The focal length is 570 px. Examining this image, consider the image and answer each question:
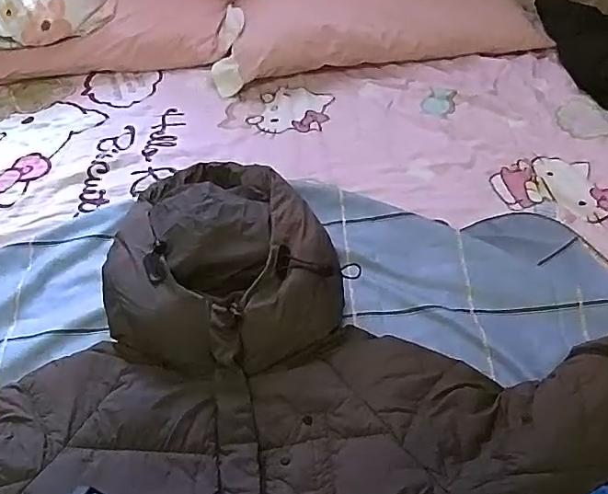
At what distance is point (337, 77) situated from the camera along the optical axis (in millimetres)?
1059

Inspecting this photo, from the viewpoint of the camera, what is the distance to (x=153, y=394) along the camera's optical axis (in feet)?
1.959

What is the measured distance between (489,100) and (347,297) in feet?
1.766

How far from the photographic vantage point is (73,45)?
1.055m

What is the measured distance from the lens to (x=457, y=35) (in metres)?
1.090

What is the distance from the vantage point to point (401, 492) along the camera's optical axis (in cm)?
51.0

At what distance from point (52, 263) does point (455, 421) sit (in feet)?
1.892

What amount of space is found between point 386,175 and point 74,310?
50.1cm

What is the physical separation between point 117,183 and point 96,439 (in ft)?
1.424

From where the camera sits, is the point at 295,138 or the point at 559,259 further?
the point at 295,138

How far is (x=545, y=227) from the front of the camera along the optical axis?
79.2 cm

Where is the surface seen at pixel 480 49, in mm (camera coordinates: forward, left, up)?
(1105, -359, 426)

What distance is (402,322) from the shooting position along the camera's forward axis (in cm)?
69.5

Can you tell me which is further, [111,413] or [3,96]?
[3,96]

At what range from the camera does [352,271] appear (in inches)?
29.63

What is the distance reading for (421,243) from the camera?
77.5 cm

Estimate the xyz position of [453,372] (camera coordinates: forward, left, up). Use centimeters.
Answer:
(62.3, -17.1, -14.2)

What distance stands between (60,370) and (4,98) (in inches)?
28.18

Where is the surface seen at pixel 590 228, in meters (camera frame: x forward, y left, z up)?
(0.799, -0.440, 0.039)

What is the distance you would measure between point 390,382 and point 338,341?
0.275ft

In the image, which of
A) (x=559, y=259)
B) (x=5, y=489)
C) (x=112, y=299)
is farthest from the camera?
(x=559, y=259)

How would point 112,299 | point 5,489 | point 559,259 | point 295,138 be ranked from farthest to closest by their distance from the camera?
point 295,138, point 559,259, point 112,299, point 5,489

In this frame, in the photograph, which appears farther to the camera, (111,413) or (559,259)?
(559,259)
